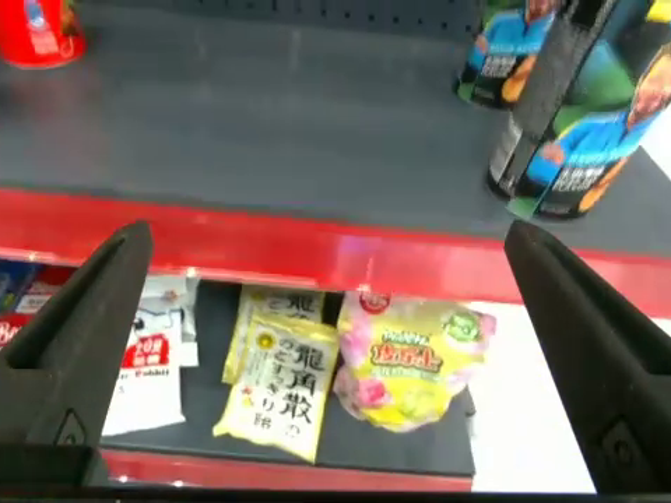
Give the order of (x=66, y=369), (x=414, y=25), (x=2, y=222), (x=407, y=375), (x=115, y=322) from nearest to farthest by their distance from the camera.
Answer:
(x=66, y=369) < (x=115, y=322) < (x=2, y=222) < (x=414, y=25) < (x=407, y=375)

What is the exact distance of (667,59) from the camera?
0.761 ft

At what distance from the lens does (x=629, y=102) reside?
0.799 ft

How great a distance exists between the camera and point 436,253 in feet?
0.931

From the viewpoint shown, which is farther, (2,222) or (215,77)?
(215,77)

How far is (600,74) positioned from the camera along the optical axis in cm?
24.0

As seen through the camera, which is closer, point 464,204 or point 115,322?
point 115,322

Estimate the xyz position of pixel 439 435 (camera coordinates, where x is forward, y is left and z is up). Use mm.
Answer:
(670, -147, -262)

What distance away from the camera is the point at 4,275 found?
0.651 m

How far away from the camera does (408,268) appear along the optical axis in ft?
0.937

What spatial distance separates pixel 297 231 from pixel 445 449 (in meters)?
0.519

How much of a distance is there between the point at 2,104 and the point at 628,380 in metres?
0.381

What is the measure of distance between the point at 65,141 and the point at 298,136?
0.511 ft

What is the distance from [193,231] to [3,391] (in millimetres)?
197

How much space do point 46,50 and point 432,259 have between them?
1.081ft

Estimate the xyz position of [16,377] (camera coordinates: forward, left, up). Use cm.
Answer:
(7.0, 5.2, -2.1)

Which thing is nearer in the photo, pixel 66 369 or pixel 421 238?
pixel 66 369

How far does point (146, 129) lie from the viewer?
0.305 m

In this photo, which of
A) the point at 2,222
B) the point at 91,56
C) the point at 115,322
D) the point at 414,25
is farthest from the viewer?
the point at 414,25

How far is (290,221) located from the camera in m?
0.266

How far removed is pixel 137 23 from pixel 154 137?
0.680 ft

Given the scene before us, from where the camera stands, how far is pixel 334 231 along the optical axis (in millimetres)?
270

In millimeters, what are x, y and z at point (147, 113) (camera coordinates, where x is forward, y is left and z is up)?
(319, 135, 99)
